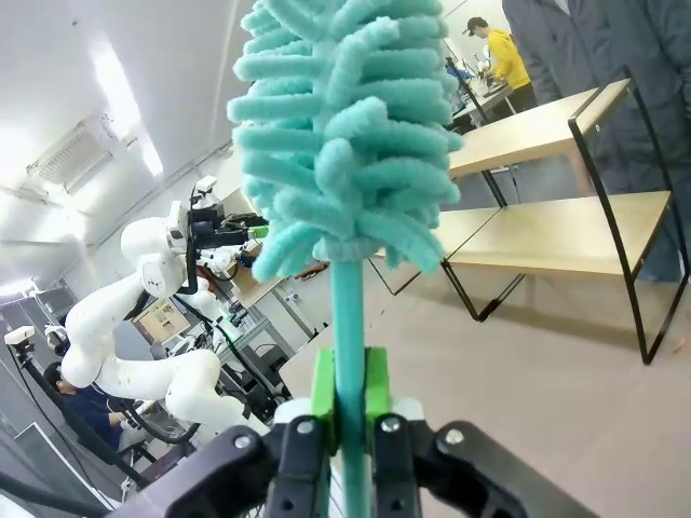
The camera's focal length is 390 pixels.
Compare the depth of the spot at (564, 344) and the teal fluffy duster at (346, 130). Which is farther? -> The spot at (564, 344)
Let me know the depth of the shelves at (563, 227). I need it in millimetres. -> ~563mm
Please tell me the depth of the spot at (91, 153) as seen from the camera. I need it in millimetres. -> ~2663mm
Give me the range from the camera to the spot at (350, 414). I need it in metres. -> ~0.120m
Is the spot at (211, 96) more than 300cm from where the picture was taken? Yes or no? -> Yes
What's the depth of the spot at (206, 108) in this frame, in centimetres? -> ~384.4cm
